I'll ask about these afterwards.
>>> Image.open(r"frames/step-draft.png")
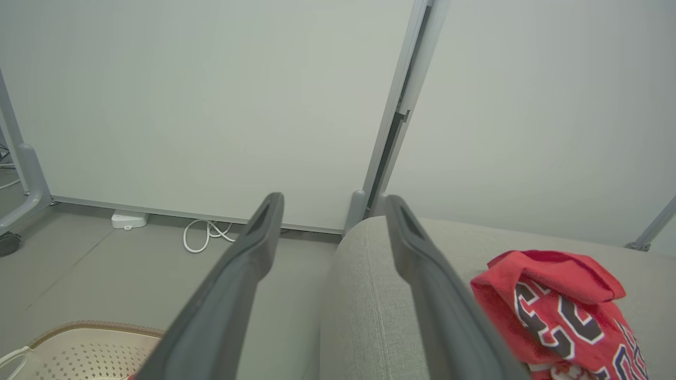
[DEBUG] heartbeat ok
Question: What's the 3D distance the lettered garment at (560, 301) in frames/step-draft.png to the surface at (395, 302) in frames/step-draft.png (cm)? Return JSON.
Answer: {"answer_cm": 16.7}

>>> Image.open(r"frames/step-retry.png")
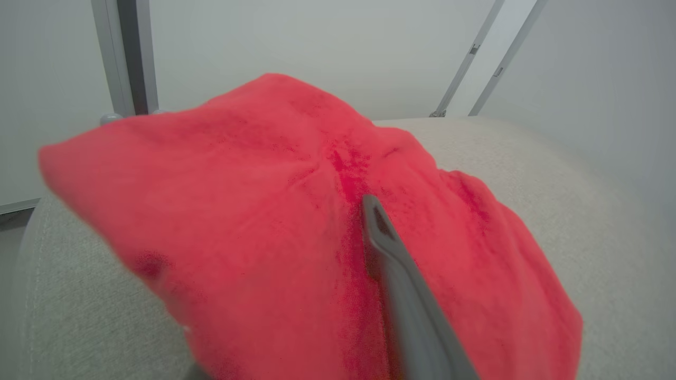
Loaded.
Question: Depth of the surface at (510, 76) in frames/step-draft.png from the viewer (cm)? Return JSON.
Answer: {"answer_cm": 63.5}

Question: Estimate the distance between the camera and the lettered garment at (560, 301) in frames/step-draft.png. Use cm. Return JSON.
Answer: {"answer_cm": 22.7}

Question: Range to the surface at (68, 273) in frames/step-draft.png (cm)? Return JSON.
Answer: {"answer_cm": 61.2}

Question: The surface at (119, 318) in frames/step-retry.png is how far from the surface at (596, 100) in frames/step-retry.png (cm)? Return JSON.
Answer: {"answer_cm": 110.4}

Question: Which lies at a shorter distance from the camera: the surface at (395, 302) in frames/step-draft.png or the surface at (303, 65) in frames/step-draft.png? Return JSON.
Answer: {"answer": "surface at (395, 302) in frames/step-draft.png"}

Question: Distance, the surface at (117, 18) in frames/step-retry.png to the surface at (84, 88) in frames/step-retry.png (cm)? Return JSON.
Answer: {"answer_cm": 12.3}

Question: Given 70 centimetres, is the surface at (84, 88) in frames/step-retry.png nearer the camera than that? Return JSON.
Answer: {"answer": true}

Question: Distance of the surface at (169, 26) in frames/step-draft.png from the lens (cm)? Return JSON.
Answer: {"answer_cm": 54.4}

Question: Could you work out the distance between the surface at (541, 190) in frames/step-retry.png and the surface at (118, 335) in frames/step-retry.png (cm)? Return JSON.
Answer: {"answer_cm": 48.2}

